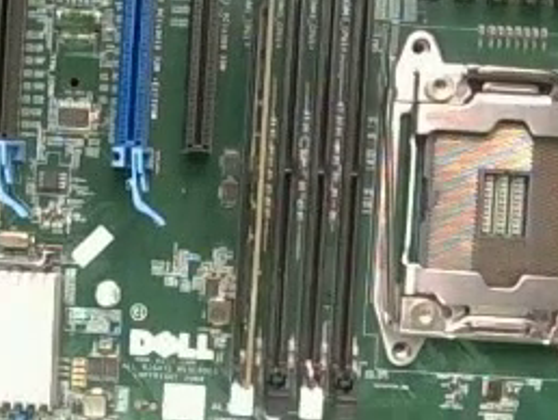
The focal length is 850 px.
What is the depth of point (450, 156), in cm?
26.4
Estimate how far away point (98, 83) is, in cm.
26.9
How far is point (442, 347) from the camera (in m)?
0.267
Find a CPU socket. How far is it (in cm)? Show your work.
Location: (500, 241)
Edges: (495, 341), (510, 67)
Span in pixels = √((510 − 495)² + (341 − 67)²) = 274 px
Actual span ≈ 8.5 cm
Distance = focal length × actual span / span in pixels = 850 × 8.5 / 274 = 26.4 cm
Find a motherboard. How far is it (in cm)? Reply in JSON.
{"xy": [290, 139], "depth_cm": 26.6}
